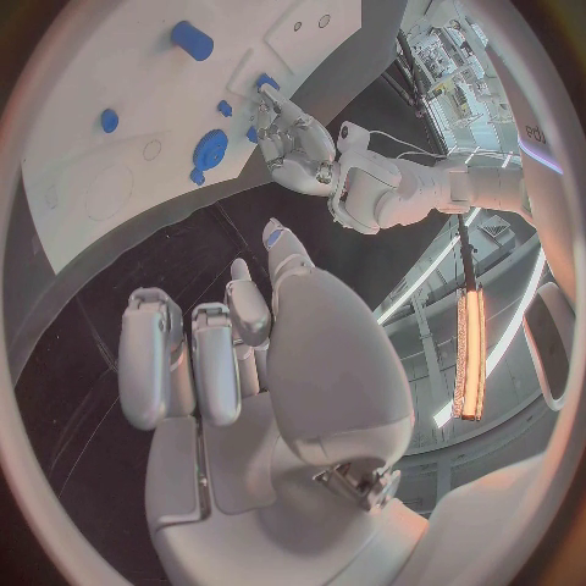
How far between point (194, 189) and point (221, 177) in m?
0.076

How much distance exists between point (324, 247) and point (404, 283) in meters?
2.345

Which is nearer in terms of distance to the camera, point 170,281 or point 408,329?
point 170,281

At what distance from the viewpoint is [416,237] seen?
1.073m

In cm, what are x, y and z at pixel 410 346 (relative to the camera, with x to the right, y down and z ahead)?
(210.9, 72.7, 230.1)

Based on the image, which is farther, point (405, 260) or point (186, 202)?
point (405, 260)

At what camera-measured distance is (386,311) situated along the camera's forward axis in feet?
7.690

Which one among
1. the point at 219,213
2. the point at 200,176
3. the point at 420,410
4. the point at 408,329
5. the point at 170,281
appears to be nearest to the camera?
the point at 200,176

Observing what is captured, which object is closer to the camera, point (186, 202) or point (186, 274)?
point (186, 202)

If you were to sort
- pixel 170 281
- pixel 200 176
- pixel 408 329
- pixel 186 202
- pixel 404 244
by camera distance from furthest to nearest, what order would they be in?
pixel 408 329 > pixel 404 244 > pixel 170 281 > pixel 186 202 > pixel 200 176

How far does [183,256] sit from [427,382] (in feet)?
11.055

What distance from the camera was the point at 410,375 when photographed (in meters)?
2.250

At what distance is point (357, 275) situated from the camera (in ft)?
3.824

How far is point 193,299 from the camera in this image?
701 millimetres

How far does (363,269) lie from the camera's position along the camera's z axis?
115.1 cm

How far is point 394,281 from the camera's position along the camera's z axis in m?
1.186

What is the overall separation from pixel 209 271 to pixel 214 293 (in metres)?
0.091

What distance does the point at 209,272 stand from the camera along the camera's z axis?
0.762 metres

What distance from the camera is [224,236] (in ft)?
2.680

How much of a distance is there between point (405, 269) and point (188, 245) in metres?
1.520

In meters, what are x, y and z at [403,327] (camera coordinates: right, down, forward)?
(2.142, 0.514, 2.580)

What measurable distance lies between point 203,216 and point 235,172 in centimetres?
47.8

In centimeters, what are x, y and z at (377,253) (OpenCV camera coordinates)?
(67.6, -23.9, 111.3)
